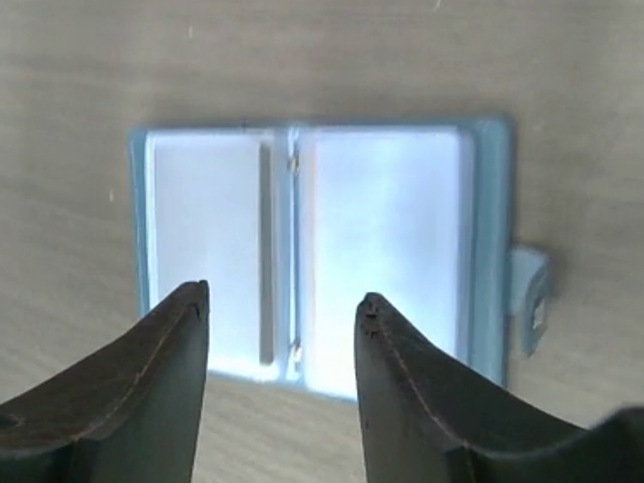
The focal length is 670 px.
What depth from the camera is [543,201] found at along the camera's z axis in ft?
0.694

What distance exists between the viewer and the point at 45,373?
34.7 centimetres

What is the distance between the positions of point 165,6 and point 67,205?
11.0 centimetres

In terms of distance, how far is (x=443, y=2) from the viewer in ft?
0.719

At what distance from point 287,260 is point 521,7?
0.380ft

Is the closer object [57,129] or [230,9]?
[230,9]

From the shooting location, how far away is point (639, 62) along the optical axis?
0.193 m

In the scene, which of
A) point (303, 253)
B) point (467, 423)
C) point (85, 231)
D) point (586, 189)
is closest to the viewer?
point (467, 423)

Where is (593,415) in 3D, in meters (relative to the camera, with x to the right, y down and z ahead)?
(0.084, 0.054, 0.213)

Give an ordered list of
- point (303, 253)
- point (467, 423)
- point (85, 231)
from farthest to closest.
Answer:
point (85, 231)
point (303, 253)
point (467, 423)

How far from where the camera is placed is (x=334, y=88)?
0.795 ft

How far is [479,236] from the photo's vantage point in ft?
0.706

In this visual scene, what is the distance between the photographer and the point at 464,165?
0.212m

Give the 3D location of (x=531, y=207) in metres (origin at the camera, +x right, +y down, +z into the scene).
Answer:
(0.066, -0.011, 0.214)

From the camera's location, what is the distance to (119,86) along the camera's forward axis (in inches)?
11.61

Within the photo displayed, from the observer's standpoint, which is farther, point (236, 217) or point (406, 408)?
point (236, 217)

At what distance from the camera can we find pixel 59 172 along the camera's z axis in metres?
0.322

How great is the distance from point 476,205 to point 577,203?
3.0 centimetres

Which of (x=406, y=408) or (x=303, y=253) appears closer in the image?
(x=406, y=408)

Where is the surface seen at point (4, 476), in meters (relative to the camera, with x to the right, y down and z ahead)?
(-0.022, 0.016, 0.045)

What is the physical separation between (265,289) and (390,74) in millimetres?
91

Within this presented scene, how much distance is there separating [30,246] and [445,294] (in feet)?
0.741

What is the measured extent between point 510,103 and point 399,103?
0.124ft
